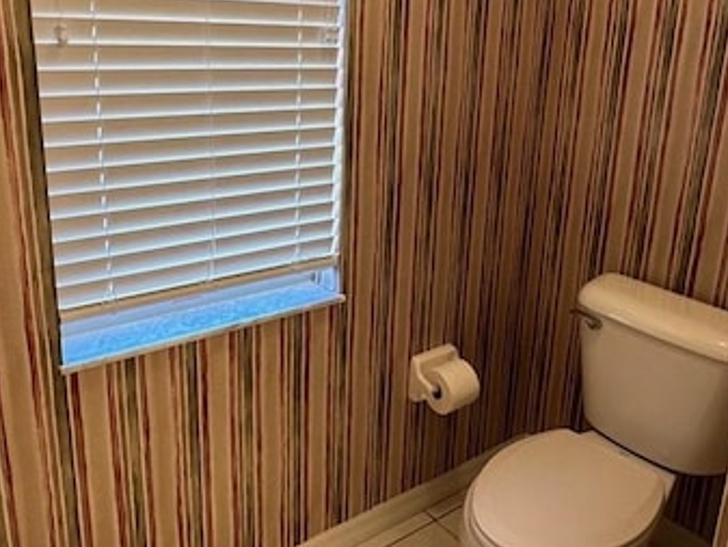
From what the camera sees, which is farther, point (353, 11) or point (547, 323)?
point (547, 323)

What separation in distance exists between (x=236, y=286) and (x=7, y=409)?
506 mm

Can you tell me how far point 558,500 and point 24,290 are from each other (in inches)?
45.8

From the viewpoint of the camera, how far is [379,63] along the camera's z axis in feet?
4.97

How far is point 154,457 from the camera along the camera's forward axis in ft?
4.82

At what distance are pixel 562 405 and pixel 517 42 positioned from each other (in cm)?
110

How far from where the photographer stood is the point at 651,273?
5.95ft

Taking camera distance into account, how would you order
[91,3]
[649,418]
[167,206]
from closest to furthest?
[91,3] → [167,206] → [649,418]

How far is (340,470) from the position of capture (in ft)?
6.01

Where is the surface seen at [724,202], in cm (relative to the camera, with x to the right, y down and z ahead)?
(87, -18, 163)

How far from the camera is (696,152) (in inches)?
65.2

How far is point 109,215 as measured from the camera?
126 centimetres

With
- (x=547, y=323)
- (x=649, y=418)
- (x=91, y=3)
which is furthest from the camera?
(x=547, y=323)

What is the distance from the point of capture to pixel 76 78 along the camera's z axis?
45.3 inches

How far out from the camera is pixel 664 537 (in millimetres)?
1940

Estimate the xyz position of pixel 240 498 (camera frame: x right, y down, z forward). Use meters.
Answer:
(-0.30, 0.53, 1.65)

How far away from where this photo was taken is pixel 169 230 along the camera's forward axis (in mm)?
1349

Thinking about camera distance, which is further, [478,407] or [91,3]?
[478,407]

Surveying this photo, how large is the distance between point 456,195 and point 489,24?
0.46m

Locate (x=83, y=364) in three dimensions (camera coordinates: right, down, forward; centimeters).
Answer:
(-54, 17, 130)

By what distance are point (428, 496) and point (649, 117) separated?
1.25 m

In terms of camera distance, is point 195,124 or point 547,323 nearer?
point 195,124

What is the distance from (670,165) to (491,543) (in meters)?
1.02
